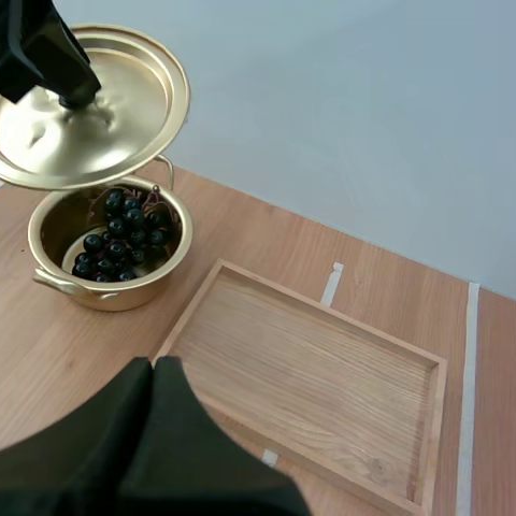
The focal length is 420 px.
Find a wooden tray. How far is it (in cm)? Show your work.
Location: (320, 387)
Endpoints: (184, 313), (438, 448)
Size in the image = √((438 − 184)² + (448 − 313)²) = 288 px
Real size ≈ 25.9 cm
Distance = focal length × real size ÷ size in the image = 420 × 25.9 ÷ 288 = 37.8 cm
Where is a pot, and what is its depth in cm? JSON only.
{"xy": [60, 225], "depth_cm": 46.1}
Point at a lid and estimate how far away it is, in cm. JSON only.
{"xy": [36, 144], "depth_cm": 30.2}
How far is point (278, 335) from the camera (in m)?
0.436
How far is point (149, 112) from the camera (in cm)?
31.9
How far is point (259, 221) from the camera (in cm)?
55.6
